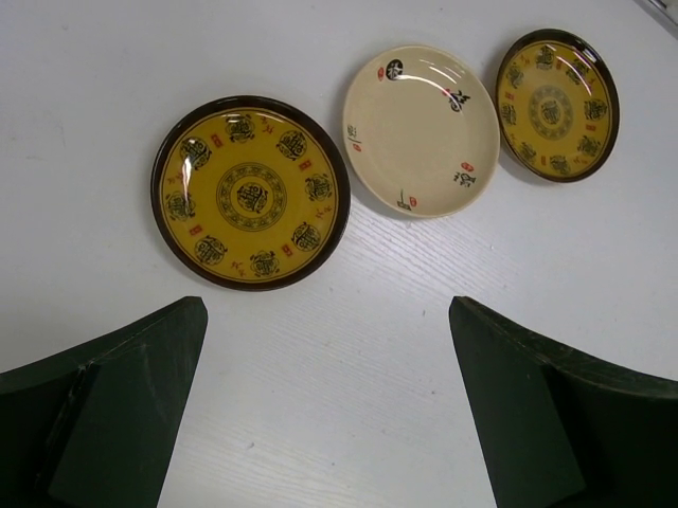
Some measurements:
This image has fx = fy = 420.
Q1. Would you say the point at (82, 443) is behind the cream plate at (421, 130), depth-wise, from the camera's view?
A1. no

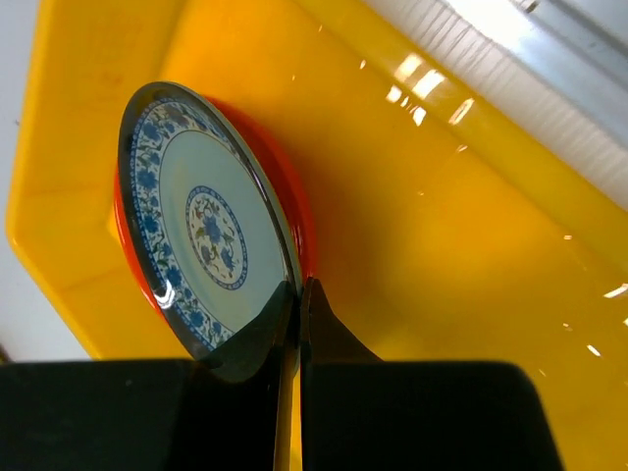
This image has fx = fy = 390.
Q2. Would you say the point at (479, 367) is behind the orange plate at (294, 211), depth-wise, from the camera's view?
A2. no

